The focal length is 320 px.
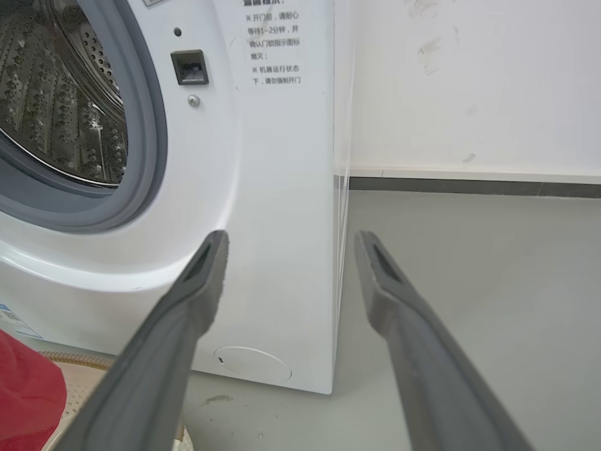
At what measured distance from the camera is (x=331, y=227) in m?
0.27

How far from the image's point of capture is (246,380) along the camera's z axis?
0.53m

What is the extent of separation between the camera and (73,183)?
0.41m

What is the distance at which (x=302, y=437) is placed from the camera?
18.21 inches

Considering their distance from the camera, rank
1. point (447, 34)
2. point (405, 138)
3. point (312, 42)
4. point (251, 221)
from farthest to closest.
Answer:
point (405, 138) > point (447, 34) > point (251, 221) > point (312, 42)

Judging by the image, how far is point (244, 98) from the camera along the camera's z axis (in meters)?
0.20

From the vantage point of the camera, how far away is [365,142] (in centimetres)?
85.0

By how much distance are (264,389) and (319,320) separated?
0.24 m

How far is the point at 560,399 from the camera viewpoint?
1.563 ft

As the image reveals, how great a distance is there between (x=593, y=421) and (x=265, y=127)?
0.61 meters

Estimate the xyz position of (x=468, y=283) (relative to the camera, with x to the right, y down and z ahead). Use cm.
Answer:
(34.2, 11.7, 66.2)

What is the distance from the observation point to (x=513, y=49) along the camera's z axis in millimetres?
664

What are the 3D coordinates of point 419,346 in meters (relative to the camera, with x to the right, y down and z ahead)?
(0.027, 0.027, 0.073)

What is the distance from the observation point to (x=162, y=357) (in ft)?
0.21

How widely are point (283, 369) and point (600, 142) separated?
88.6 cm

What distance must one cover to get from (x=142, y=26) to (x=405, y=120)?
707mm

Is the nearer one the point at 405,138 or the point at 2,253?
the point at 2,253

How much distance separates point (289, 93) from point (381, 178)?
75.6 cm

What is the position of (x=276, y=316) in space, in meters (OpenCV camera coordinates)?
(-0.028, 0.104, 0.365)

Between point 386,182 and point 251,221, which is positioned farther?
point 386,182

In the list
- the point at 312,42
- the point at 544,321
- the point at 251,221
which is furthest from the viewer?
the point at 544,321

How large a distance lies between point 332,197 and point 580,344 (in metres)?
0.58

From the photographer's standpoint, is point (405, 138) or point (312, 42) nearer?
point (312, 42)
